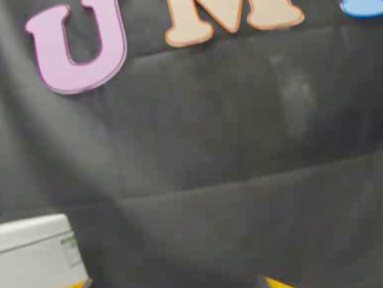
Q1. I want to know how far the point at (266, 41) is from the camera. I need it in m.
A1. 0.728

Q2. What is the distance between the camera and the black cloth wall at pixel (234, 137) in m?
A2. 0.730

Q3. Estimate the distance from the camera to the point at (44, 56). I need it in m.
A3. 0.772

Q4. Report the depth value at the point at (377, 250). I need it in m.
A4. 0.659

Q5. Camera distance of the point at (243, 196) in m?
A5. 0.714

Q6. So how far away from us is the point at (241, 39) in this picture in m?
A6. 0.732

